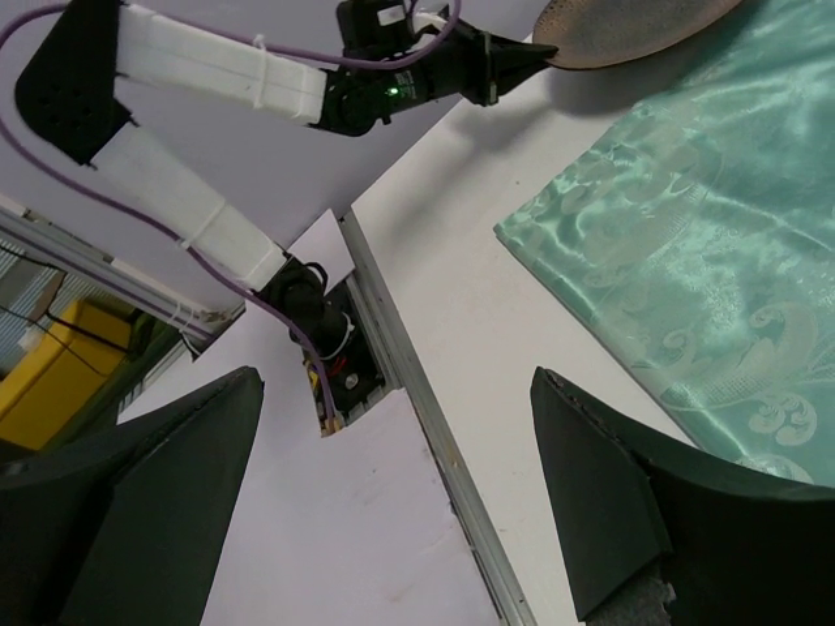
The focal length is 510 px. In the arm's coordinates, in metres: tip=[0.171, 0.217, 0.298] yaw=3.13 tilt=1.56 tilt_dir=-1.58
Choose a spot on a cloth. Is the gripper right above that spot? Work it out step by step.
Cloth: pixel (683, 238)
Where the gripper would land: (665, 564)
Error right in the picture ≈ 0.087 m
Error up in the picture ≈ 0.246 m
Picture right, in the arm's axes = (cos(yaw), sin(yaw)) = (cos(3.13), sin(3.13)) = (-1.000, 0.012)
Picture up, in the arm's axes = (-sin(yaw), cos(yaw)) = (-0.012, -1.000)
Move = error right × picture right + error up × picture up = 0.087 × (-1.000, 0.012) + 0.246 × (-0.012, -1.000) = (-0.090, -0.245) m
New position = tip + move = (0.171, 0.217) + (-0.090, -0.245) = (0.081, -0.028) m
Length of the move = √((-0.090)² + (-0.245)²) = 0.261 m
Lined up (within 0.02 m)? 0.261 ≥ 0.02, so no
